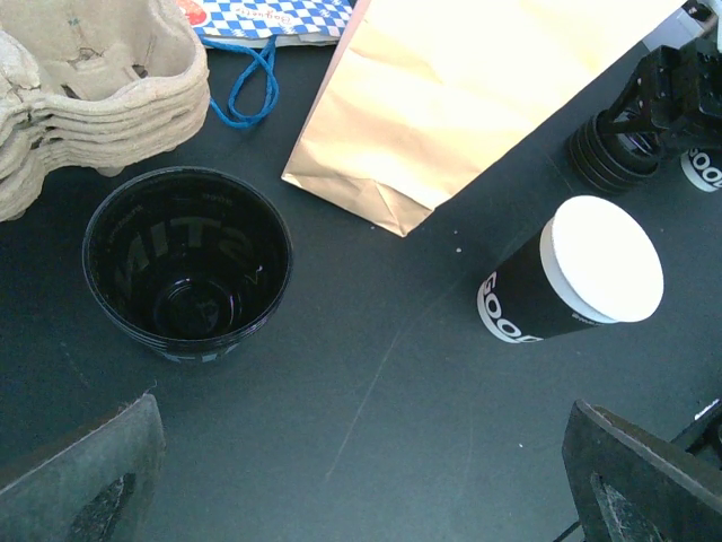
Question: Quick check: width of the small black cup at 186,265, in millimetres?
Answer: 88 mm.

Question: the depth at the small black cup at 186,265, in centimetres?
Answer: 27.6 cm.

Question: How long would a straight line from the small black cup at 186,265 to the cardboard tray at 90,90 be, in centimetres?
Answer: 12.7 cm.

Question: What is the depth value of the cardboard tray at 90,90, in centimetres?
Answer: 27.7 cm.

